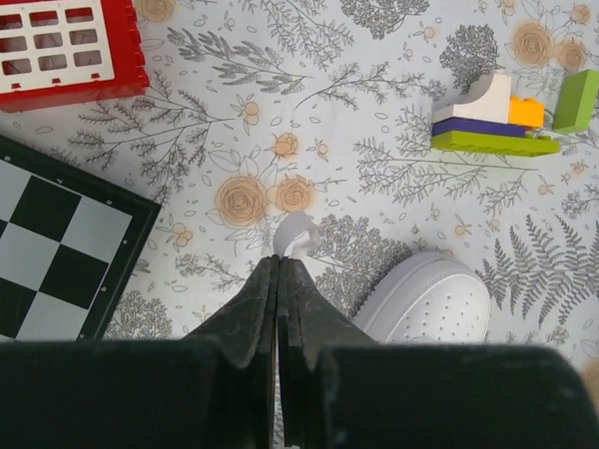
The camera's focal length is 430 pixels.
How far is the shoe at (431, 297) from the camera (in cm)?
31.3
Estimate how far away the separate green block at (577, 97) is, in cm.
34.9
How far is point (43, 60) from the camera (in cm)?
27.7
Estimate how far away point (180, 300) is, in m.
0.326
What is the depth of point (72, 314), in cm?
29.3
